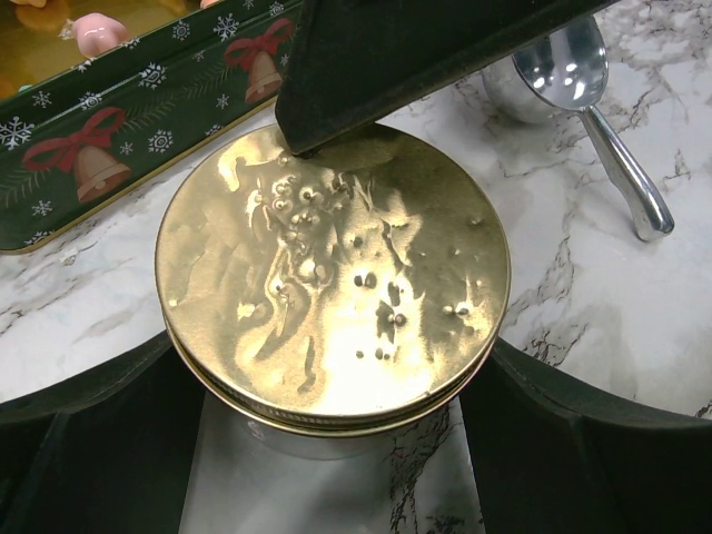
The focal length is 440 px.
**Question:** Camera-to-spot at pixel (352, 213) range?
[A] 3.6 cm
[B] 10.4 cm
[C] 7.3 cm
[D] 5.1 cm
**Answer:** [B] 10.4 cm

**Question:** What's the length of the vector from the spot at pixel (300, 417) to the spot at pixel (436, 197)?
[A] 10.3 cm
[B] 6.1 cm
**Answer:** [B] 6.1 cm

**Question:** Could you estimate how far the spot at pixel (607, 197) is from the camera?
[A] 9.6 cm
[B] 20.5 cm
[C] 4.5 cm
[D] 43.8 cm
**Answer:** [B] 20.5 cm

